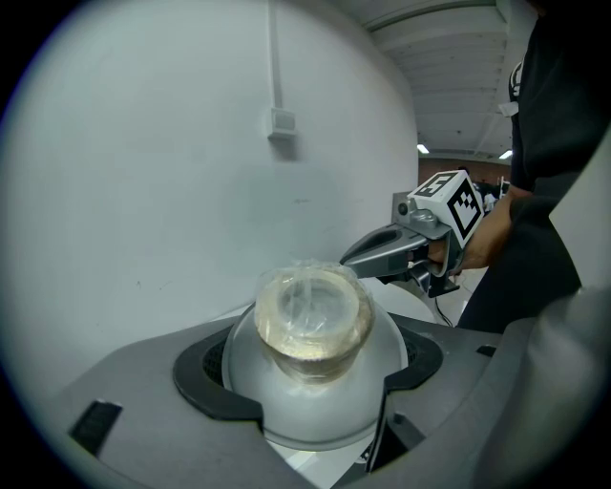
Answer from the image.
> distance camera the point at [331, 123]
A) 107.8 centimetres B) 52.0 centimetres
B) 52.0 centimetres
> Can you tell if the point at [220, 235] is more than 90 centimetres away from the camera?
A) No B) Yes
A) No
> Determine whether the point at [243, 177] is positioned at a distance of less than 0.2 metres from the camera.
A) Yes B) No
B) No
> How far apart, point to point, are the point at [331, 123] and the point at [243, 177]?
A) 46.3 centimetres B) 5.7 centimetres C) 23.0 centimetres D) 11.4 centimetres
A) 46.3 centimetres
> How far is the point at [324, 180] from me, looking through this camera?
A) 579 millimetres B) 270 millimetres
A) 579 millimetres
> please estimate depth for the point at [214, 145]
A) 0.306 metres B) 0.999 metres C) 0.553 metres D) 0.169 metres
A) 0.306 metres
